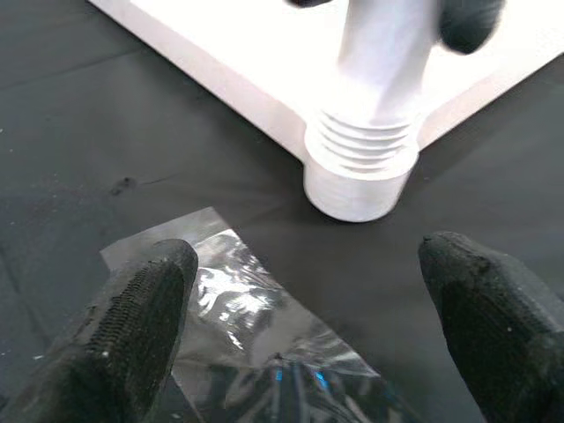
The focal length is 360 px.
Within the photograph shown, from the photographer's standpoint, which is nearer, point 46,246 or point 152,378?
point 152,378

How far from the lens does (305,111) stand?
193mm

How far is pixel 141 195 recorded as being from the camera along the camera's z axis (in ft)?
0.660

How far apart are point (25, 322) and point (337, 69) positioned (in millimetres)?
171

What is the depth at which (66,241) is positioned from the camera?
180 millimetres

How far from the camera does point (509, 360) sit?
6.4 centimetres

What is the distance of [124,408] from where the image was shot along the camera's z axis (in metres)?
0.062

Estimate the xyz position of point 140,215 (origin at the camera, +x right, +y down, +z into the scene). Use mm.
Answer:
(-78, 2, 191)

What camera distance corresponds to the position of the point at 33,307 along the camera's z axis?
16.0cm

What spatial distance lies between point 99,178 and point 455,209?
0.205 metres

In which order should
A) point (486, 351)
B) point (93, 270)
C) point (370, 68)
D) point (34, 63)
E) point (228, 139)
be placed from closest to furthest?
point (486, 351)
point (370, 68)
point (93, 270)
point (228, 139)
point (34, 63)

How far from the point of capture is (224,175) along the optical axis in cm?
21.0

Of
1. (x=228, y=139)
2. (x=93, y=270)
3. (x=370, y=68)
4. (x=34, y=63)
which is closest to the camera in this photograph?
(x=370, y=68)

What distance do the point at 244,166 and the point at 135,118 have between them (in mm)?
92

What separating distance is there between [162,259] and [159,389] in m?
0.028

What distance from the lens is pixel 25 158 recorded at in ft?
0.722

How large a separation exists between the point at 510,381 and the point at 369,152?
0.338ft

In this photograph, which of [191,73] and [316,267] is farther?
[191,73]

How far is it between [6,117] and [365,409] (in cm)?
28.4

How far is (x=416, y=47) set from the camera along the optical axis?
4.67 inches

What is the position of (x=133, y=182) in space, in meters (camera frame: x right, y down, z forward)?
(-0.088, -0.016, 0.207)

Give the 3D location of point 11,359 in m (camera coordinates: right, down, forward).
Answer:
(-0.114, 0.061, 0.147)

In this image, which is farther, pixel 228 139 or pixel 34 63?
pixel 34 63
